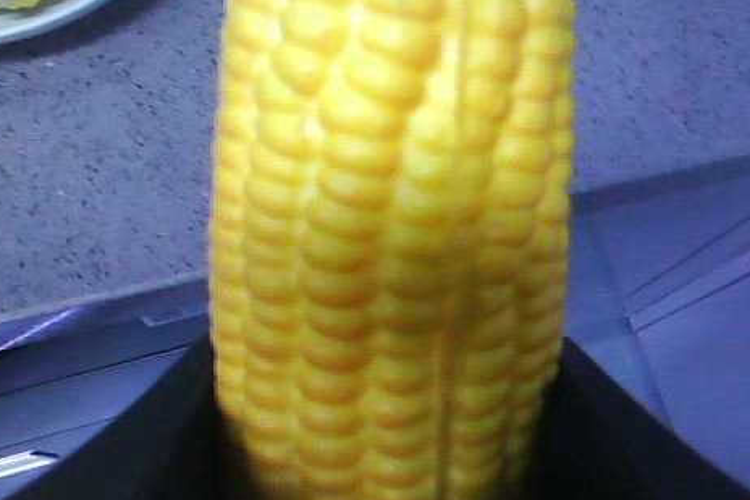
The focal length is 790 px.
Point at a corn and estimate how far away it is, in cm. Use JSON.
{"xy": [395, 146], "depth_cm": 8.3}
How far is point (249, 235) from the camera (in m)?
0.089
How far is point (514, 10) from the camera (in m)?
0.085
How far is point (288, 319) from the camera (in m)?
0.088
